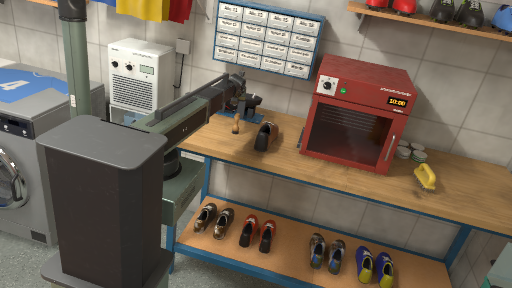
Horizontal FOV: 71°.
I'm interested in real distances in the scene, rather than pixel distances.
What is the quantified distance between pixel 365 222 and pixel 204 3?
1611 mm

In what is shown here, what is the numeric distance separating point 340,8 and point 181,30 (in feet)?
2.852

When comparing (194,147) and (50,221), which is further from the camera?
(50,221)

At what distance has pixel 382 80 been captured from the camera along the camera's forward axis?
149.1cm

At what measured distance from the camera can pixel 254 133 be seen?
1776mm

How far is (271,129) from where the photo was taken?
1644 millimetres

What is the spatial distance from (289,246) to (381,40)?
1231 mm

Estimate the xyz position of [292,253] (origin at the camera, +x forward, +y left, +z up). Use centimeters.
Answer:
(203.9, -20.8, -62.5)

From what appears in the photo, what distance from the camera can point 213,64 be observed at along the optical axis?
204.3 cm

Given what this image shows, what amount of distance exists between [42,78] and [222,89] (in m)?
1.355

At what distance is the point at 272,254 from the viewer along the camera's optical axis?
2009mm

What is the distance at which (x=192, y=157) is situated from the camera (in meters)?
2.359

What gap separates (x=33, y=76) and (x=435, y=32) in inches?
86.63

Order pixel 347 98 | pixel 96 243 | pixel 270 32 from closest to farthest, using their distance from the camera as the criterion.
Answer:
pixel 96 243, pixel 347 98, pixel 270 32

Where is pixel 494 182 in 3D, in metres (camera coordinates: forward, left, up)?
(1.708, -1.140, -0.184)

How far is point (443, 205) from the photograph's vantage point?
1462mm

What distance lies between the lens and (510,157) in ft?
6.119

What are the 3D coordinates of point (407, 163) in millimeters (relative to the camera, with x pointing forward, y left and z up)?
(1744, -739, -95)

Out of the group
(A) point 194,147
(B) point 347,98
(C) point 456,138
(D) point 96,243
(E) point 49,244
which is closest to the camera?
(D) point 96,243

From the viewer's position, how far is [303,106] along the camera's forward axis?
202.0 centimetres

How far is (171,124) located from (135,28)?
1287 mm

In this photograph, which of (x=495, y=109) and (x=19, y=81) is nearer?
(x=495, y=109)

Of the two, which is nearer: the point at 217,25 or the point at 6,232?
the point at 217,25
